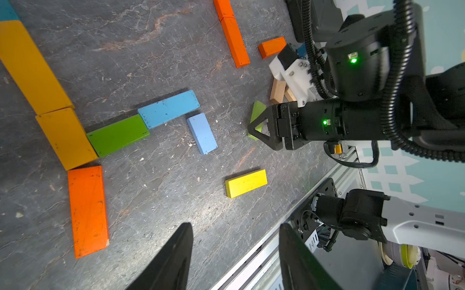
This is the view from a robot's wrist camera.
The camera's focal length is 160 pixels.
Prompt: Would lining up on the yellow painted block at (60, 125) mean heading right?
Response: no

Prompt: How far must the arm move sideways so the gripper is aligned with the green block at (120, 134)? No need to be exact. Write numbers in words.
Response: fourteen centimetres to the left

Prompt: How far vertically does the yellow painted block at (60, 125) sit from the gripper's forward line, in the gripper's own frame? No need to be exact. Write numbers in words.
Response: two centimetres up

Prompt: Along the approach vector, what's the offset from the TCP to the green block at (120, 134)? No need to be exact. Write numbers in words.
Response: twelve centimetres

